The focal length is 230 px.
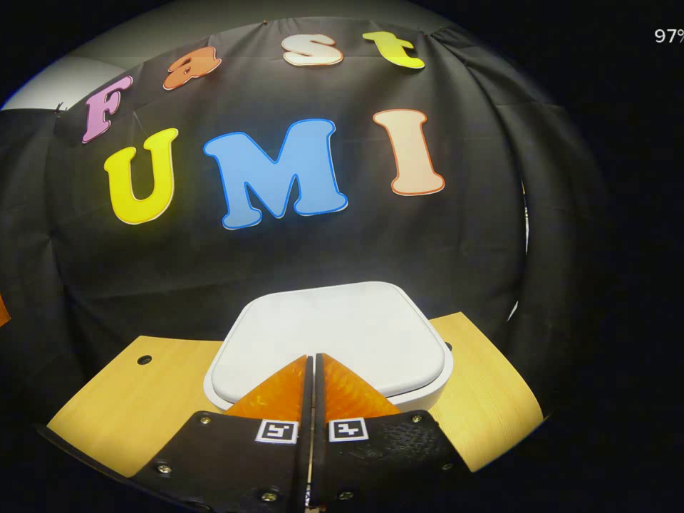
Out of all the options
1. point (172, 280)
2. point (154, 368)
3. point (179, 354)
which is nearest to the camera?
point (154, 368)

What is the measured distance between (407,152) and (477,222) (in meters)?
0.308

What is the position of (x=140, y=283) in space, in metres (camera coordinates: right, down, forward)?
(-0.609, 0.092, 0.486)

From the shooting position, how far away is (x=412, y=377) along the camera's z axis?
125 millimetres

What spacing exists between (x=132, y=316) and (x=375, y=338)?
2.684ft

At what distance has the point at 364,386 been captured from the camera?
0.102 metres

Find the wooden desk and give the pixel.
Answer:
(149, 399)

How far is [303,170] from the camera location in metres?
0.501

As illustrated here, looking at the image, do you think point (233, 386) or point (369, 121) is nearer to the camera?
point (233, 386)

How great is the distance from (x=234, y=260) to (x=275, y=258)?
0.360 ft

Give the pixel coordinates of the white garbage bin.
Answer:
(334, 335)

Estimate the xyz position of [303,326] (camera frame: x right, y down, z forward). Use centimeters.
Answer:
(-3.4, 7.3, 19.7)

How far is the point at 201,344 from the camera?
1.662ft

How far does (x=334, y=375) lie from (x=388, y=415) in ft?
0.177

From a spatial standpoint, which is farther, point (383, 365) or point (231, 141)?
point (231, 141)

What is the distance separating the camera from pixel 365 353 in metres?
0.156

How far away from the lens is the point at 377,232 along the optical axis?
573mm

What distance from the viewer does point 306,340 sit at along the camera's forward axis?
17.6cm

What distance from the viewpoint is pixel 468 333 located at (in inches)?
20.25
